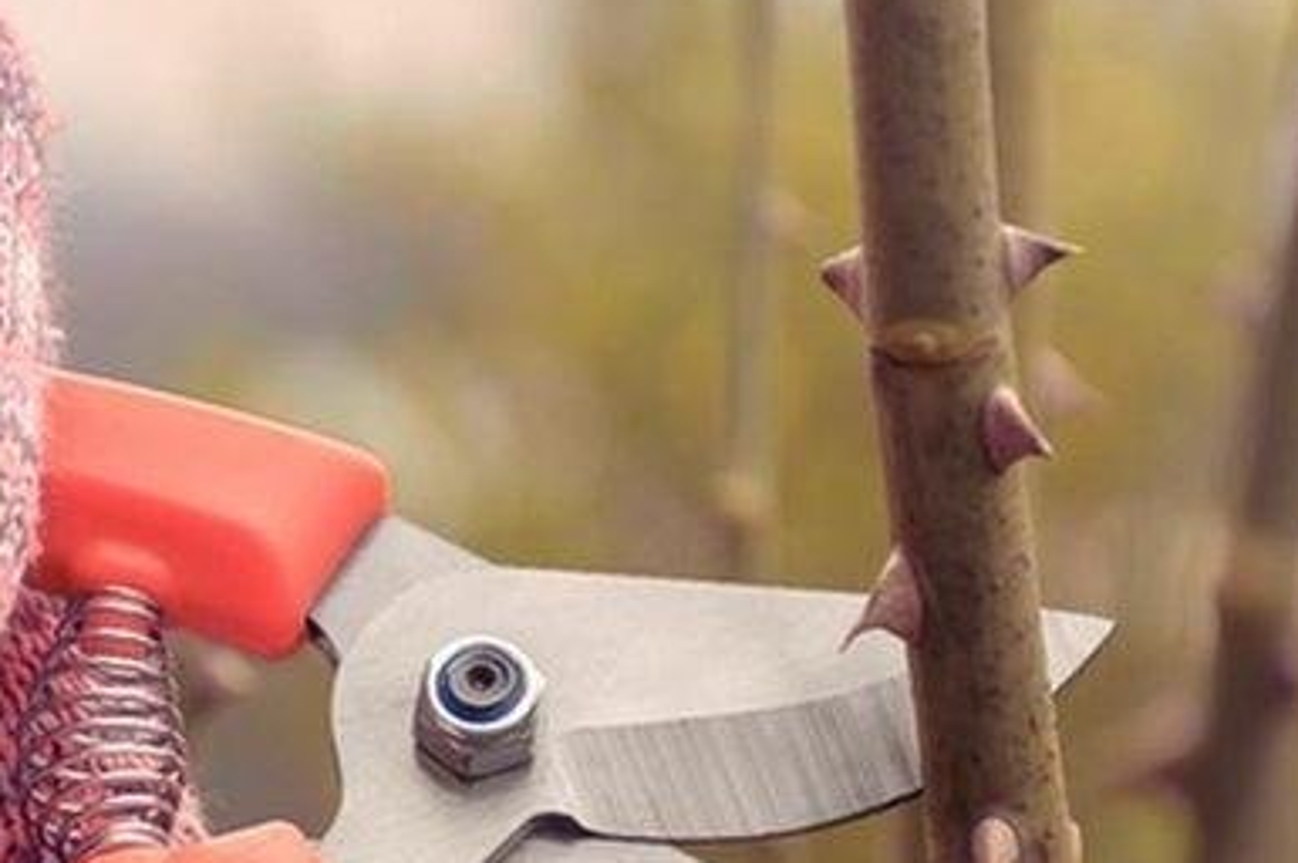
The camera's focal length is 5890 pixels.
[INFO] distance from the surface at (915, 345) to the surface at (1107, 11): 19 centimetres.
[INFO] the pruning shear at (237, 554)–the coil spring at (116, 729) distance: 2 centimetres.
[INFO] the pruning shear distance from viewpoint: 54 centimetres.
